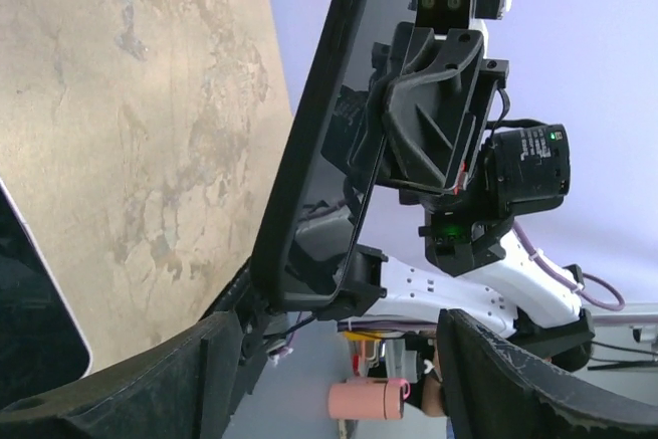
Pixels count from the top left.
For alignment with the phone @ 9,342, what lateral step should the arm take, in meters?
left 0.180 meters
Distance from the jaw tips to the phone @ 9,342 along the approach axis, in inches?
1.3 inches
